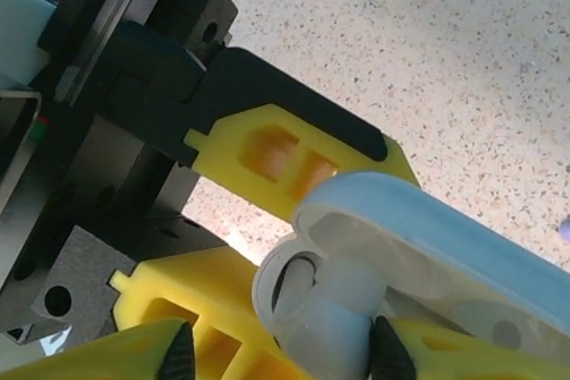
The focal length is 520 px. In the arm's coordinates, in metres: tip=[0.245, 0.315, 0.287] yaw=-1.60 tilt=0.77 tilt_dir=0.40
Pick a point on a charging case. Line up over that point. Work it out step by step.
Charging case: pixel (471, 277)
Going straight down, the gripper lands at: (283, 341)
Error right in the picture ~ 0.034 m
Error up in the picture ~ 0.011 m
Picture right, in the arm's axes = (cos(yaw), sin(yaw)) = (cos(-1.60), sin(-1.60)) = (-0.029, -1.000)
Picture up, in the arm's axes = (-sin(yaw), cos(yaw)) = (1.000, -0.029)
Move = error right * picture right + error up * picture up = 0.034 * (-0.029, -1.000) + 0.011 * (1.000, -0.029) = (0.010, -0.034) m
Goal = tip + move = (0.245, 0.315) + (0.010, -0.034) = (0.255, 0.281) m
Length of the move = sqrt(0.010**2 + (-0.034)**2) = 0.035 m
Lined up to begin with (within 0.02 m)? 0.035 >= 0.02, so no
